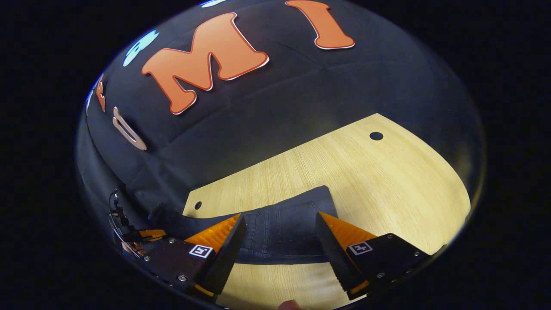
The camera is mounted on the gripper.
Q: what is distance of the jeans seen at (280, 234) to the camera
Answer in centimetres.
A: 28.9cm
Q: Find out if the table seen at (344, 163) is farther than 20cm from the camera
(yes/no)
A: yes
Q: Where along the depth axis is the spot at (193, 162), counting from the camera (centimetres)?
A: 54.8cm
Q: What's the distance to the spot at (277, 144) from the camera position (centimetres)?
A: 55.8cm
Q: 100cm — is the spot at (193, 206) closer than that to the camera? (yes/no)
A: yes
